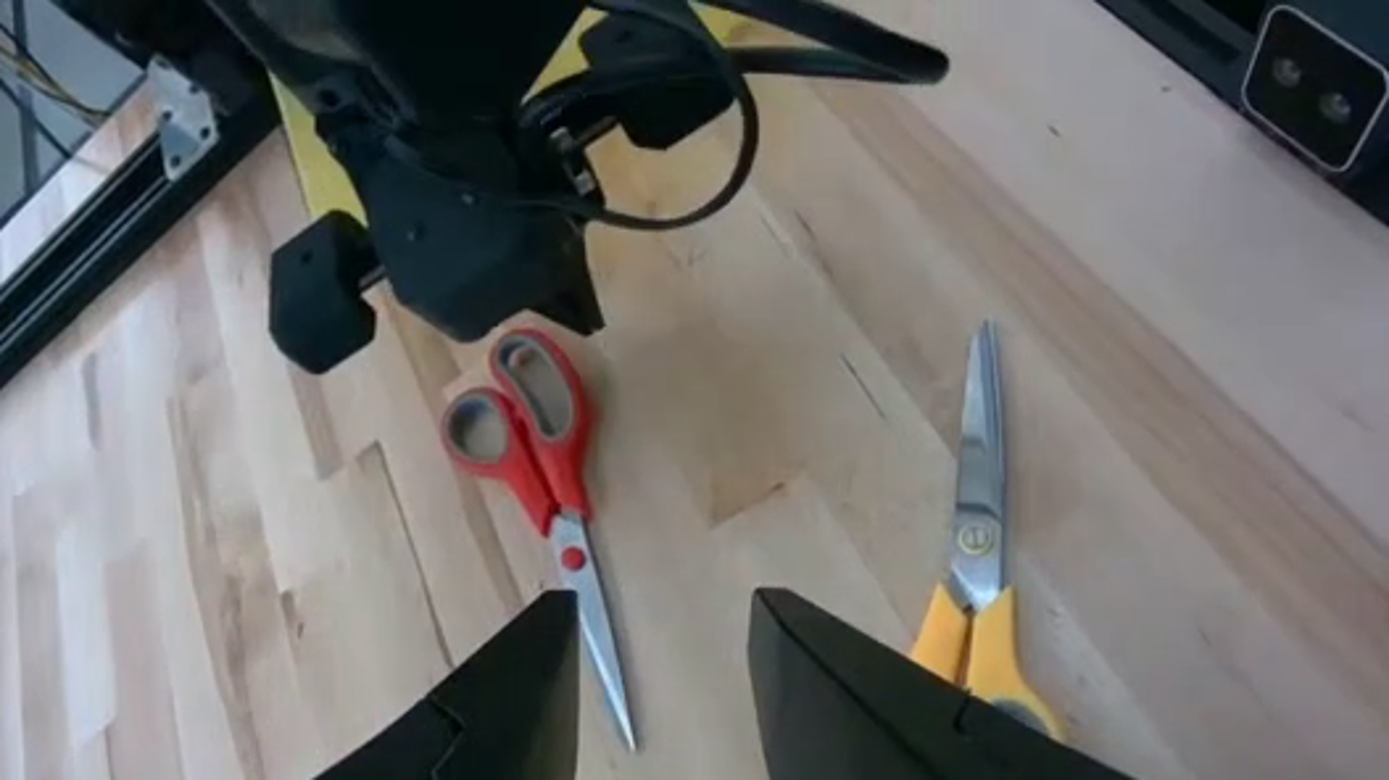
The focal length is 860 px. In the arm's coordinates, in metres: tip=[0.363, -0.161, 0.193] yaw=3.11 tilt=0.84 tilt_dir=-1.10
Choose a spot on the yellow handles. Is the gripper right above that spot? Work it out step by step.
Yellow handles: pixel (973, 665)
Where the gripper would land: (922, 728)
Error right in the picture: about 0.019 m
Error up in the picture: about 0.019 m
Picture right, in the arm's axes = (cos(yaw), sin(yaw)) = (cos(3.11), sin(3.11)) = (-1.000, 0.032)
Picture up, in the arm's axes = (-sin(yaw), cos(yaw)) = (-0.032, -1.000)
Move = error right * picture right + error up * picture up = 0.019 * (-1.000, 0.032) + 0.019 * (-0.032, -1.000) = (-0.020, -0.018) m
New position = tip + move = (0.363, -0.161) + (-0.020, -0.018) = (0.343, -0.179) m
Distance to move = sqrt((-0.020)^2 + (-0.018)^2) = 0.027 m
Lined up (within 0.02 m)? 0.027 >= 0.02, so no
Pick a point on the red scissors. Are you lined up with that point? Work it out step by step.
Red scissors: pixel (544, 451)
Where the gripper would land: (922, 728)
Error right in the picture: about -0.141 m
Error up in the picture: about 0.122 m
Picture right, in the arm's axes = (cos(yaw), sin(yaw)) = (cos(3.11), sin(3.11)) = (-1.000, 0.032)
Picture up, in the arm's axes = (-sin(yaw), cos(yaw)) = (-0.032, -1.000)
Move = error right * picture right + error up * picture up = -0.141 * (-1.000, 0.032) + 0.122 * (-0.032, -1.000) = (0.137, -0.127) m
New position = tip + move = (0.363, -0.161) + (0.137, -0.127) = (0.500, -0.288) m
Distance to move = sqrt(0.137^2 + (-0.127)^2) = 0.187 m
Lined up (within 0.02 m)? 0.187 >= 0.02, so no
